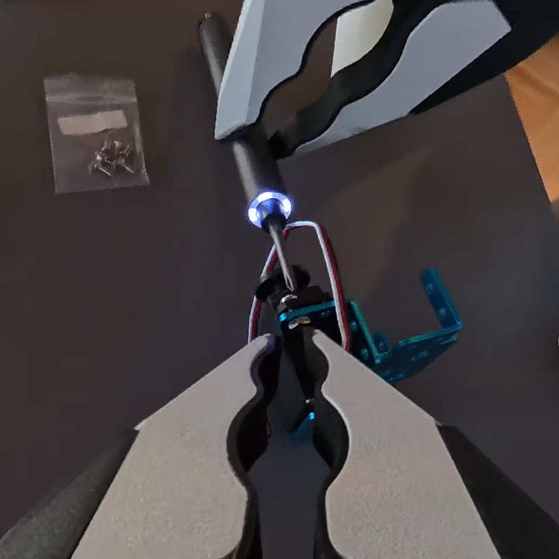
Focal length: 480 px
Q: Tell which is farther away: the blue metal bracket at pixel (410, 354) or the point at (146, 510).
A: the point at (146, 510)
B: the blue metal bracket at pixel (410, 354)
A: B
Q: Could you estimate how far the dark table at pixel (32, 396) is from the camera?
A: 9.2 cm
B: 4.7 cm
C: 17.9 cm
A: C
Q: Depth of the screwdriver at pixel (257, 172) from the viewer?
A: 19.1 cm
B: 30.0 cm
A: A
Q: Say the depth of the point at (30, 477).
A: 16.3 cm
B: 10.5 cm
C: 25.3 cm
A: A
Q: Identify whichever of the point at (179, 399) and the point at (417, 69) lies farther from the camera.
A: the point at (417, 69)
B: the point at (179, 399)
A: A
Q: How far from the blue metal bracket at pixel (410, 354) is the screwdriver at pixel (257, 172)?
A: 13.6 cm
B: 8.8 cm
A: B
